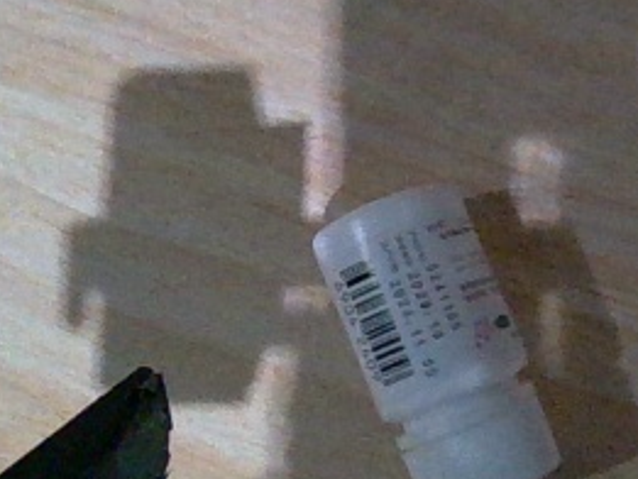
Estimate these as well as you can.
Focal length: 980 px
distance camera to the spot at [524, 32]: 20 cm
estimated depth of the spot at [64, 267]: 21 cm
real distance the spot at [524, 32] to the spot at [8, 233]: 12 cm
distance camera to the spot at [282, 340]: 20 cm
